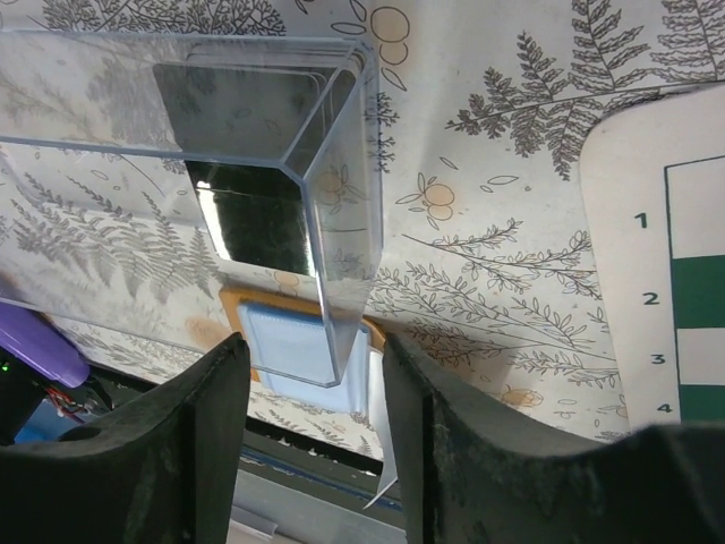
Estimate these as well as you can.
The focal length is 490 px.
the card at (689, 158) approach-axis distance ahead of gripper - 1.1 in
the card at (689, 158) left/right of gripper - right
